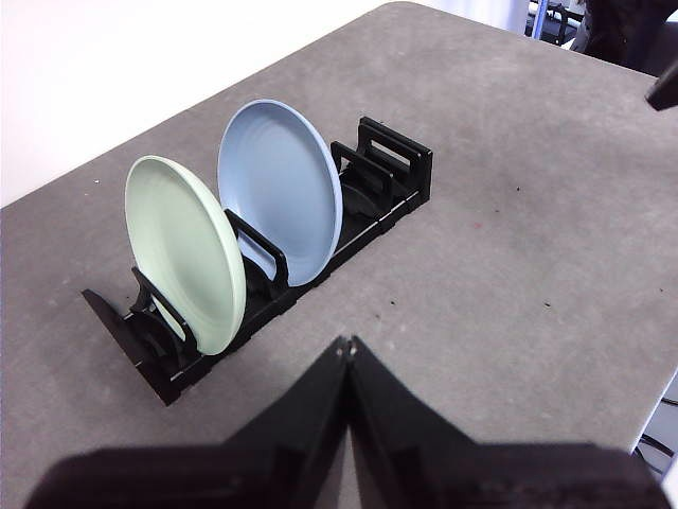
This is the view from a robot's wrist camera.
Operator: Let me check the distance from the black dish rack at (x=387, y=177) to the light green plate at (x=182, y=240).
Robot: 238mm
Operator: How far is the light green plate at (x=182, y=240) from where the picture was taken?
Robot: 489mm
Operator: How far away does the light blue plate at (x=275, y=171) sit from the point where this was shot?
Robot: 526mm
